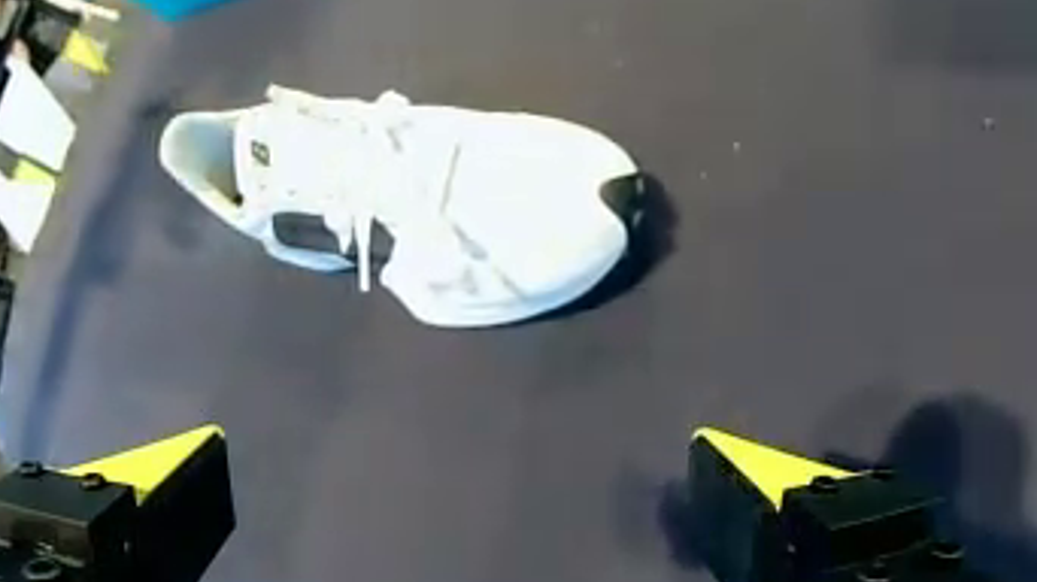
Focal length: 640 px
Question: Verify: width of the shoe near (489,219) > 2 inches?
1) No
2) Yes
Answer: 2

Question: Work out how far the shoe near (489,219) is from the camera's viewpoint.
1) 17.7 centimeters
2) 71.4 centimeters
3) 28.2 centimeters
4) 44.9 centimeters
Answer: 3

